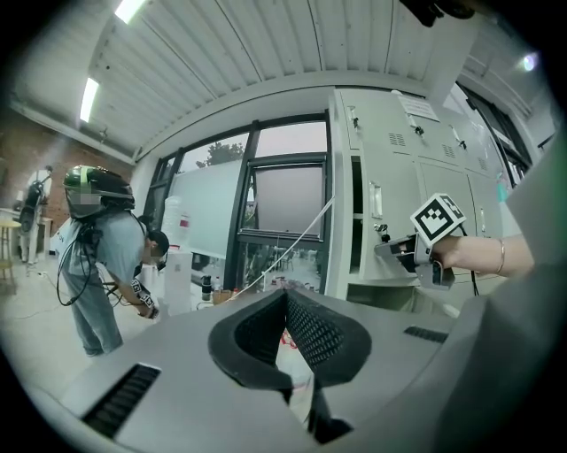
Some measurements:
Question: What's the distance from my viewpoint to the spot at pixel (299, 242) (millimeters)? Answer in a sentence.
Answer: The distance between the lens and the spot at pixel (299, 242) is 1226 mm.

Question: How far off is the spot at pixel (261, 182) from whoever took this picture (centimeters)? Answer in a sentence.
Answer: The distance from the camera to the spot at pixel (261, 182) is 152.4 cm.

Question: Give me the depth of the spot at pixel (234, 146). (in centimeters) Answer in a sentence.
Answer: The spot at pixel (234, 146) lies at roughly 175.0 cm from the camera.

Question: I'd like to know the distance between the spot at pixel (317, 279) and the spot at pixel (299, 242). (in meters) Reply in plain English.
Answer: Straight-line distance, the spot at pixel (317, 279) to the spot at pixel (299, 242): 0.391 m.

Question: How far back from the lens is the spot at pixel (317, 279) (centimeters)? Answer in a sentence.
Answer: The z-distance from the camera to the spot at pixel (317, 279) is 119.5 cm.

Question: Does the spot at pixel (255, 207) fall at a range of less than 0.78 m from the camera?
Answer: No.

